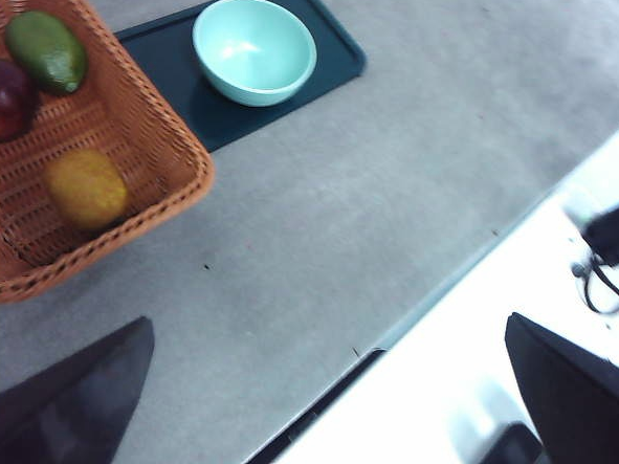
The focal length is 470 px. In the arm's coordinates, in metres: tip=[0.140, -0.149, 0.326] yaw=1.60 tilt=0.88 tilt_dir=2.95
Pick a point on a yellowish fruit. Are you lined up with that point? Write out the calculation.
Yellowish fruit: pixel (87, 186)
Spot straight below the gripper: (239, 427)
Gap right in the image ≈ -0.136 m
Gap up in the image ≈ 0.164 m
Image right, in the arm's axes = (cos(yaw), sin(yaw)) = (cos(1.60), sin(1.60)) = (-0.029, 1.000)
Image up, in the arm's axes = (-sin(yaw), cos(yaw)) = (-1.000, -0.029)
Move = gap right × image right + gap up × image up = -0.136 × (-0.029, 1.000) + 0.164 × (-1.000, -0.029) = (-0.160, -0.141) m
Goal = tip + move = (0.140, -0.149) + (-0.160, -0.141) = (-0.020, -0.290) m
Distance to move = √((-0.160)² + (-0.141)²) = 0.213 m
Lined up (within 0.02 m)? 0.213 ≥ 0.02, so no
